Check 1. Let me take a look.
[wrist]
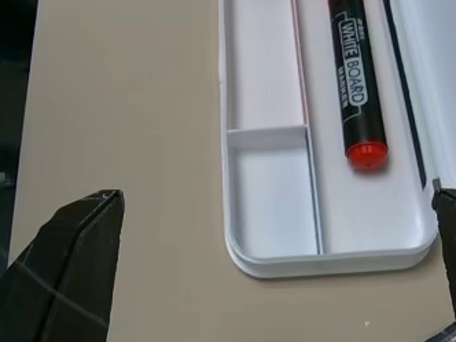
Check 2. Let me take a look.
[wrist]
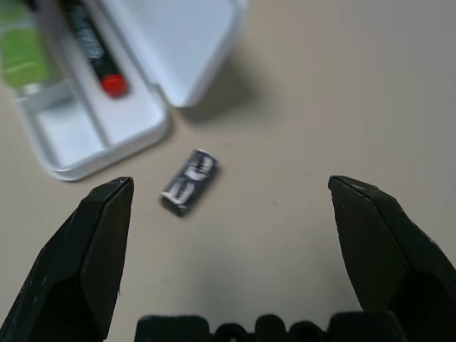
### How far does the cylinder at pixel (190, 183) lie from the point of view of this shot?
Around 21.2 cm

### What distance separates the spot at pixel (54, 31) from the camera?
Around 24.9 cm

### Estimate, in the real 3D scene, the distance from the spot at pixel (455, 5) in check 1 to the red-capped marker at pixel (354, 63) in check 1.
Around 4.8 cm

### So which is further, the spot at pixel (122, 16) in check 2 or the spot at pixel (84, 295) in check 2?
The spot at pixel (122, 16) in check 2

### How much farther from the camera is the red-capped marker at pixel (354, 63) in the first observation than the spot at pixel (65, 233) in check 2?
15.9 cm

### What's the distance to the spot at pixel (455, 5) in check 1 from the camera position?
Around 22.9 cm

